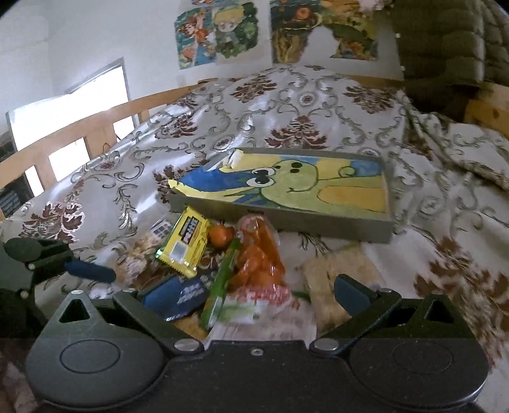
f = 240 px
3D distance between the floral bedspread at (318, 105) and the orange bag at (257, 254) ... 578 millimeters
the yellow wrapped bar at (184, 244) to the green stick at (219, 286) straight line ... 78 millimeters
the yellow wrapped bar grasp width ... 50 millimeters
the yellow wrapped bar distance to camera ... 296 millimeters
